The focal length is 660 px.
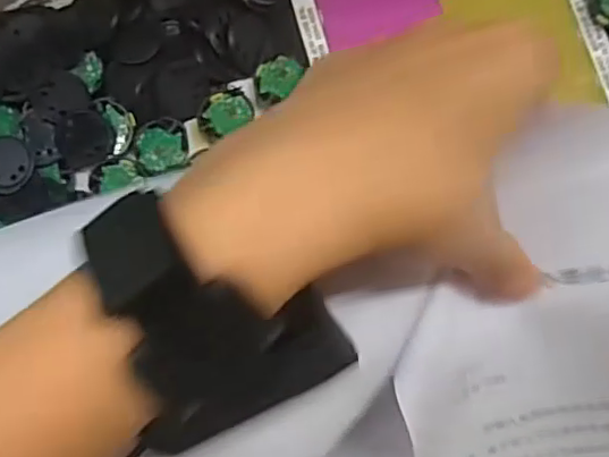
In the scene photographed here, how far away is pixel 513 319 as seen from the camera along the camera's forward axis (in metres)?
0.265

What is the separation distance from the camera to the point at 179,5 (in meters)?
0.384

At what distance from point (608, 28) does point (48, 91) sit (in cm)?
30.9

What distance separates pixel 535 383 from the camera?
0.916 feet

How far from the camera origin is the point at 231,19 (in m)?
0.379

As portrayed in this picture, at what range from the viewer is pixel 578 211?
0.835 ft

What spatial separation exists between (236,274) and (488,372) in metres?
0.159

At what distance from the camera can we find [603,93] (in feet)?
1.334

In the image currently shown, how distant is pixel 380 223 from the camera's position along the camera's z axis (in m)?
0.173

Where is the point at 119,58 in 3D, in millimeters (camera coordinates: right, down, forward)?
(-104, -93, 367)

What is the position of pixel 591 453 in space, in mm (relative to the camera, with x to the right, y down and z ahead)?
(117, 95, 288)

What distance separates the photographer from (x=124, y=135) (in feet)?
1.175

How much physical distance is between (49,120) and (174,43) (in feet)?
0.263

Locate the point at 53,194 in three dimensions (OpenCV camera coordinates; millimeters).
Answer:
(-138, -18, 348)

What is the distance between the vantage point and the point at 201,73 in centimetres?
36.9
